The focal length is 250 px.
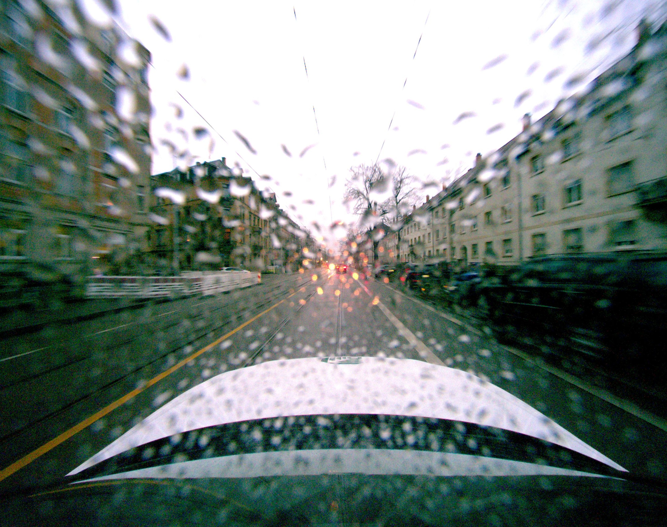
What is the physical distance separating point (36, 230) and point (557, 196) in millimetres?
32308

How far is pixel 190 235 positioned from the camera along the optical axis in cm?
1300

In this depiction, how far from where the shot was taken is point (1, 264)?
41.3ft

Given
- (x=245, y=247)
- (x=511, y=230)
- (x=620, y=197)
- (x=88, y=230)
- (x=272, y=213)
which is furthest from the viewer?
(x=272, y=213)

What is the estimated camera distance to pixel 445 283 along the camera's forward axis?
12601 millimetres

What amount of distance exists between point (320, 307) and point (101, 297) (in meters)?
9.91

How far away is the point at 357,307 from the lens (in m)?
8.78

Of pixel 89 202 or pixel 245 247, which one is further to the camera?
pixel 245 247

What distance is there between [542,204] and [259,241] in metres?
46.3

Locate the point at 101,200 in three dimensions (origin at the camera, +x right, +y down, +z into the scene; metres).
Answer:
(-16.80, -4.31, 17.73)

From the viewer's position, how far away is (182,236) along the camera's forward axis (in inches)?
493

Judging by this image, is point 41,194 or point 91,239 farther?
point 91,239

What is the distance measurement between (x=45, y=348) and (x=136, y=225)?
13526 mm

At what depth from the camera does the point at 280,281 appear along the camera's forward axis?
21.4 m

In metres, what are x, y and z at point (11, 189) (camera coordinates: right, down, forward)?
(-17.01, -3.74, 13.00)

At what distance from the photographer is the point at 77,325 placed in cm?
1027

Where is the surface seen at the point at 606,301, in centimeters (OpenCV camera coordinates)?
(402, 58, 373)

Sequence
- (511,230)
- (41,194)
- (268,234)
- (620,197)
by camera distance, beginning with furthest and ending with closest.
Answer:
(268,234) → (511,230) → (41,194) → (620,197)

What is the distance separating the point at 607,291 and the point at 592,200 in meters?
15.9

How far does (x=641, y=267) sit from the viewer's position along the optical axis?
3.61m

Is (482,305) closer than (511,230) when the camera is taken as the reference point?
Yes

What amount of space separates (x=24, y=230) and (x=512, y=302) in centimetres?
2279

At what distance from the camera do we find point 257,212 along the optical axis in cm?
5093
